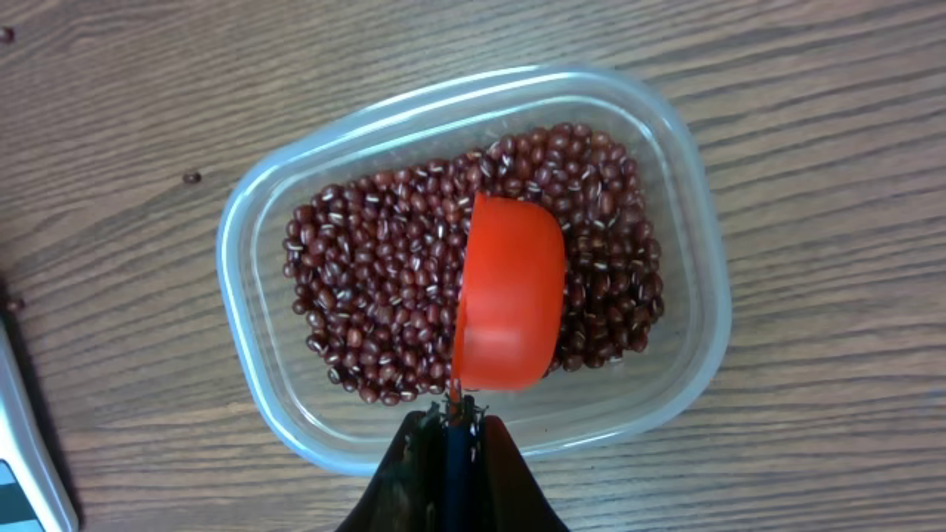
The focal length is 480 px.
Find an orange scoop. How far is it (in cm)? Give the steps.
Location: (513, 271)
Endpoints: (499, 389), (524, 202)
Apparent size = √((524 − 499)² + (389 − 202)²) = 189 px
Actual size ≈ 5.6 cm
Distance = focal length × actual size / apparent size = 480 × 5.6 / 189 = 14.2 cm
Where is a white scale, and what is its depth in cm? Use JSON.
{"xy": [37, 510], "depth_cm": 25.7}
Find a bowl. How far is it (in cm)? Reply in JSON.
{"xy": [392, 130], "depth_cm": 15.3}
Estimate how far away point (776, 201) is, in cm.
19.8
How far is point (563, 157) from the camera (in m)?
0.170
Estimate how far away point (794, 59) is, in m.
0.191
